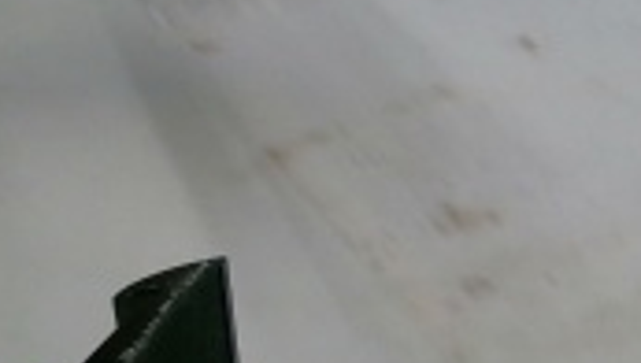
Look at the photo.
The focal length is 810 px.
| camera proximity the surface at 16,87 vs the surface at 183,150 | The surface at 183,150. |
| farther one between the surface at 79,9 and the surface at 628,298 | The surface at 79,9. |
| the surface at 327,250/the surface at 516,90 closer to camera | The surface at 327,250. |
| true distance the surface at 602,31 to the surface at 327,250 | 16.8 centimeters. |
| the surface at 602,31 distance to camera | 33.3 centimeters. |
